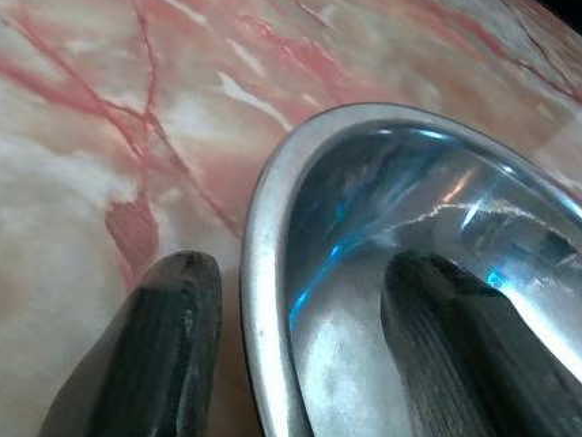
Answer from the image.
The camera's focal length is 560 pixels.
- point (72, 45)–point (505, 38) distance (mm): 449
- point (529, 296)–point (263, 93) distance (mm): 127
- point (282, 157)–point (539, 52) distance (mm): 517
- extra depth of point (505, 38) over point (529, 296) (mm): 323
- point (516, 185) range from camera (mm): 188
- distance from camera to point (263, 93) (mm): 226
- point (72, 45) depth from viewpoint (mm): 183
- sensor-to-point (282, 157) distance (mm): 128
